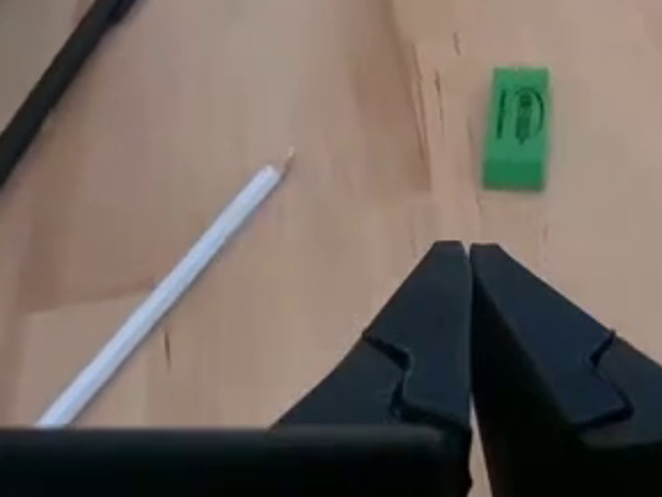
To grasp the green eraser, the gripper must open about 2.1 cm.
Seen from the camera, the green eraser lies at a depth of 25.1 cm.
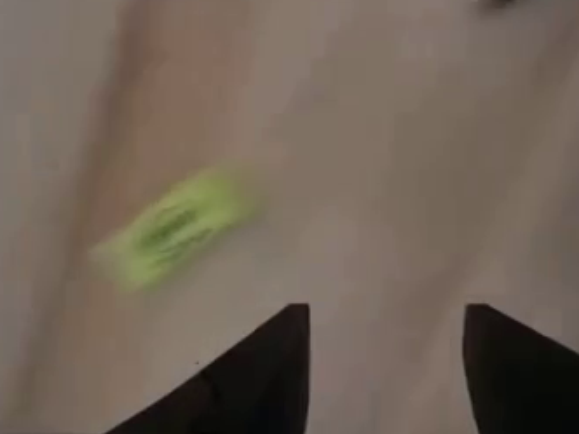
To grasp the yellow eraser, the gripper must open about 2.4 cm.
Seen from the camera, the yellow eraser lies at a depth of 19.7 cm.
